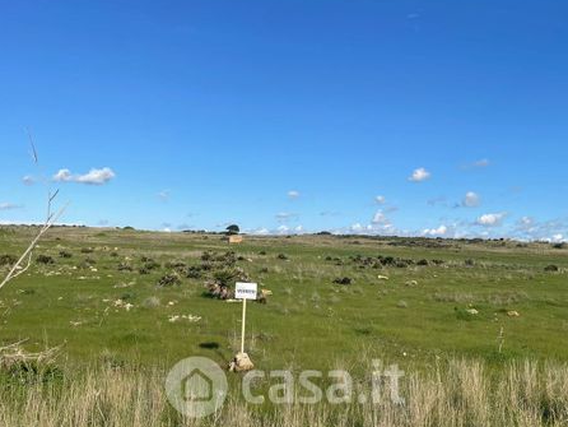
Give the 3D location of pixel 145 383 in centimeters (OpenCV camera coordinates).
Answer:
(-253, 311, 1042)

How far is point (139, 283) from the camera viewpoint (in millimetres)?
29569

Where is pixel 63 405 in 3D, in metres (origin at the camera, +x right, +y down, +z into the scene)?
(-3.06, 2.67, 7.87)

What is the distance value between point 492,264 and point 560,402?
193 feet

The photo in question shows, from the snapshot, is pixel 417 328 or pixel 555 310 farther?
pixel 555 310

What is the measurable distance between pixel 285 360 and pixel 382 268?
37508 mm

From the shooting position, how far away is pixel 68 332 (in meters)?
17.3

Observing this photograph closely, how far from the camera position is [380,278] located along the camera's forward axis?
3969 centimetres

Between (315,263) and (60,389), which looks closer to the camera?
(60,389)

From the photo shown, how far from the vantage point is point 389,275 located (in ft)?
140

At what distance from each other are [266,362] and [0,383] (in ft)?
20.9

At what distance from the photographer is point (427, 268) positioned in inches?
2114

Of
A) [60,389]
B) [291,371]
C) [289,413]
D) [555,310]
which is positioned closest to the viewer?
[289,413]

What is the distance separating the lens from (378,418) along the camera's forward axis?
28.6ft

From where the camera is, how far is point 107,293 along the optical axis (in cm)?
2538

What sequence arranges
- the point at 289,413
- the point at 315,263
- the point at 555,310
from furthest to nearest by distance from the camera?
the point at 315,263
the point at 555,310
the point at 289,413

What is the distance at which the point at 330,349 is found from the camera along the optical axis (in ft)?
53.9

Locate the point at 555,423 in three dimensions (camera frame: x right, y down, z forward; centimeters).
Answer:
(341, 264, 711)

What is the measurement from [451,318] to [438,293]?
8.24 m

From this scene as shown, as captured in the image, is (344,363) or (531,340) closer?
(344,363)

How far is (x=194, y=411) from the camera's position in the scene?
925 centimetres

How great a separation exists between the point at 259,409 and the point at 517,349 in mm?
10633

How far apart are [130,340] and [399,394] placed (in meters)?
8.95
